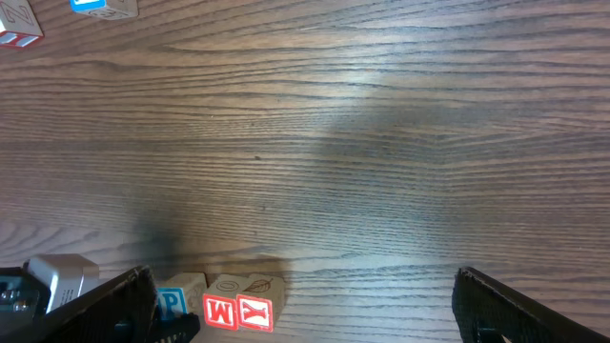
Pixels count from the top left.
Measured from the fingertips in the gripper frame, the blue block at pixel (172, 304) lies 10.9 cm to the left, 13.9 cm down and 11.5 cm forward.
